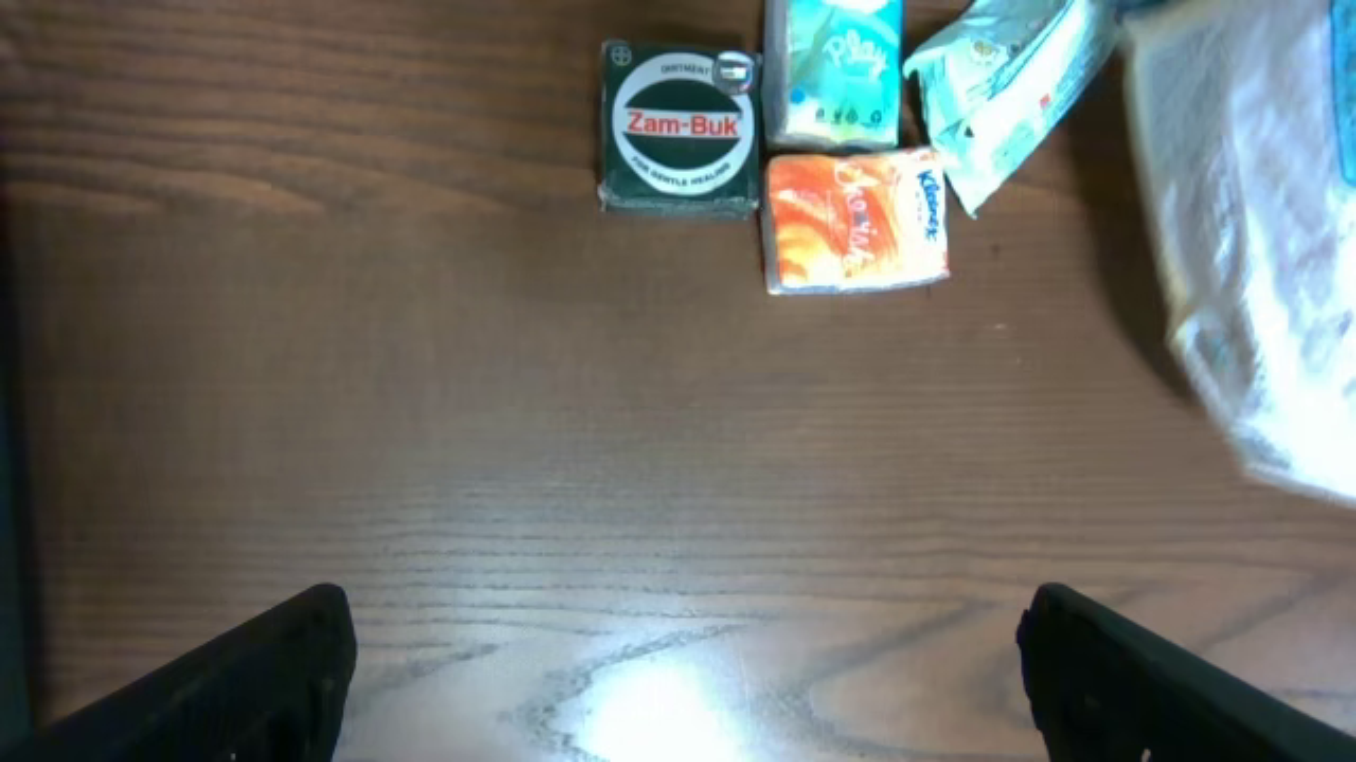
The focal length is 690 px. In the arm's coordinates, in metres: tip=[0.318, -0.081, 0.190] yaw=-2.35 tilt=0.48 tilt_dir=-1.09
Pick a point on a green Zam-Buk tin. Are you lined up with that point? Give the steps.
Green Zam-Buk tin: at (681, 109)
Spot straight below the gripper: (608, 460)
Gap right in the image ~ 0.026 m
Gap up in the image ~ 0.141 m
Image right, in the arm's axes = (cos(yaw), sin(yaw)) = (cos(-2.35), sin(-2.35)) = (-0.703, -0.711)
Image up, in the arm's axes = (-sin(yaw), cos(yaw)) = (0.711, -0.703)
Move = gap right * image right + gap up * image up = 0.026 * (-0.703, -0.711) + 0.141 * (0.711, -0.703) = (0.082, -0.118) m
Goal = tip + move = (0.318, -0.081) + (0.082, -0.118) = (0.400, -0.199) m
Length of the move = sqrt(0.082**2 + (-0.118)**2) = 0.144 m
Lined up (within 0.02 m)? 0.144 >= 0.02, so no
